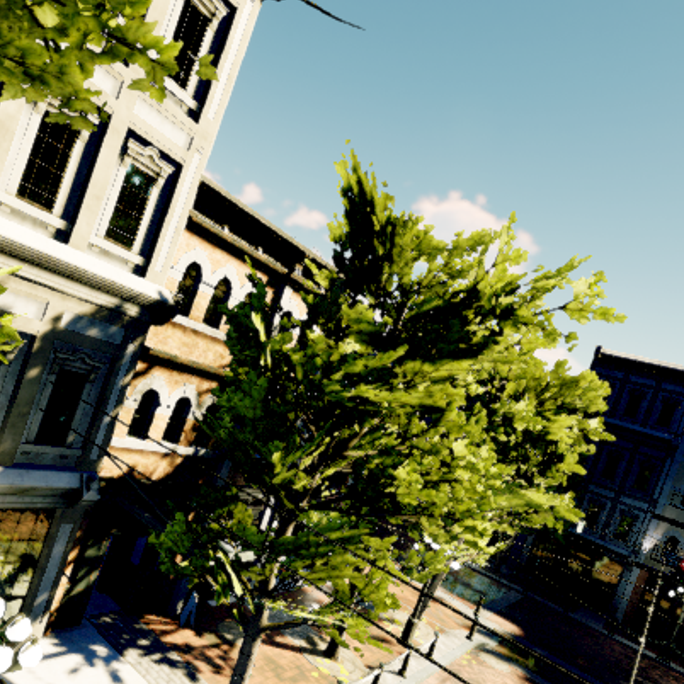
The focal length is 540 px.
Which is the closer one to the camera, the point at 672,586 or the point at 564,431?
the point at 564,431

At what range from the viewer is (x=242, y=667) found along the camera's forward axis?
9.10 m

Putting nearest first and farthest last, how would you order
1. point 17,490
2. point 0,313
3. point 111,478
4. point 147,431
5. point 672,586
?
point 0,313 < point 17,490 < point 111,478 < point 147,431 < point 672,586

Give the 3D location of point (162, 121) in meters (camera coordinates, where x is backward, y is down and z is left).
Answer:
(-9.44, -3.83, 3.19)

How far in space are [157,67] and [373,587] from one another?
8.99 metres

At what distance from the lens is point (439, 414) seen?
943 cm

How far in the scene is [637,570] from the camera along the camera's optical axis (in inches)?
1234

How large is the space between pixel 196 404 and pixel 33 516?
13.8ft

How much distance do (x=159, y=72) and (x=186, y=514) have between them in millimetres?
11543

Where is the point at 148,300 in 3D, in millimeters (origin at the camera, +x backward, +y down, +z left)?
(-9697, -753, 3599)

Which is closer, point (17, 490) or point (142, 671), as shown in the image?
point (17, 490)

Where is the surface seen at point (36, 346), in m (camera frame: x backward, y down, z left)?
(-8.24, 0.07, 4.99)

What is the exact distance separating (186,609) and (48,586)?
4256mm

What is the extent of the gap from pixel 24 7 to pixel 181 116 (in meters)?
7.38

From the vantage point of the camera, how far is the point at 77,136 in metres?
8.33

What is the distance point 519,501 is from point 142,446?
11.9 meters

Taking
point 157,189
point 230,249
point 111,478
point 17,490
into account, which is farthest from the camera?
point 230,249

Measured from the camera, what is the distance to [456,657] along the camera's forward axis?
17596 millimetres

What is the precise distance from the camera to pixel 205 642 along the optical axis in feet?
40.3

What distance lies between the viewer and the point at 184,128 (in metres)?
9.82

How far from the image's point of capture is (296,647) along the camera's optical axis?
1387 centimetres

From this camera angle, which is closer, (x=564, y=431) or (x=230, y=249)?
(x=230, y=249)

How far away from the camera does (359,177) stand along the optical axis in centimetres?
873
